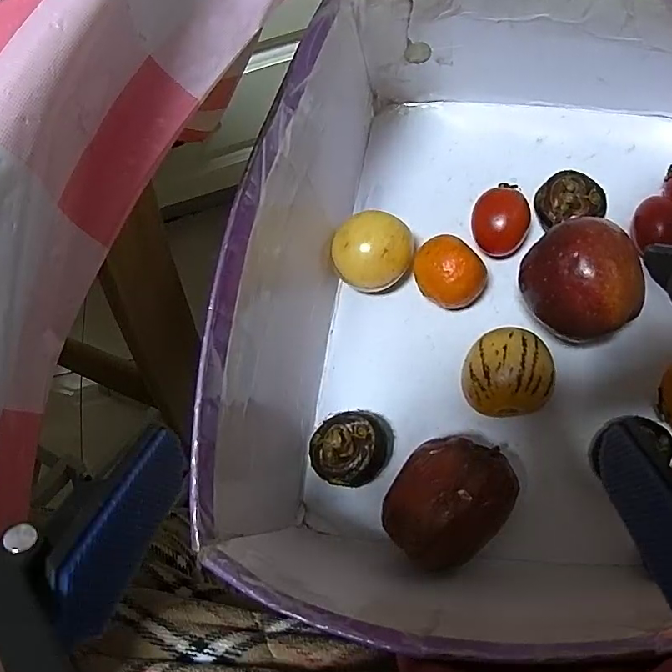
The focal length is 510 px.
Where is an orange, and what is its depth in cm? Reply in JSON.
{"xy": [448, 268], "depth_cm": 26.8}
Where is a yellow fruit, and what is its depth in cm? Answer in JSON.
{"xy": [374, 246], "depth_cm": 27.5}
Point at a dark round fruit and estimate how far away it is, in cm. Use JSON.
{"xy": [656, 223], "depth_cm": 26.0}
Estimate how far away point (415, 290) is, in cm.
30.3
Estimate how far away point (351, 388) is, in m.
0.286
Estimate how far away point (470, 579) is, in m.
0.210
